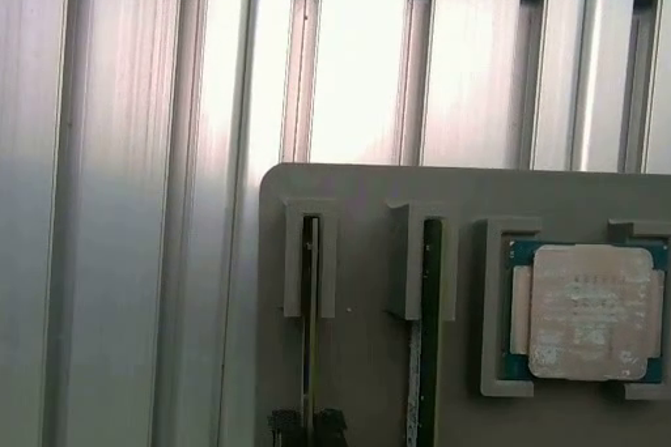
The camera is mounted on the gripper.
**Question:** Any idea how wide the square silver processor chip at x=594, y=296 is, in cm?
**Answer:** Around 4 centimeters across.

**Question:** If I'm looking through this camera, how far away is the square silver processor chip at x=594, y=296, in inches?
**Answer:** That's 6 inches.

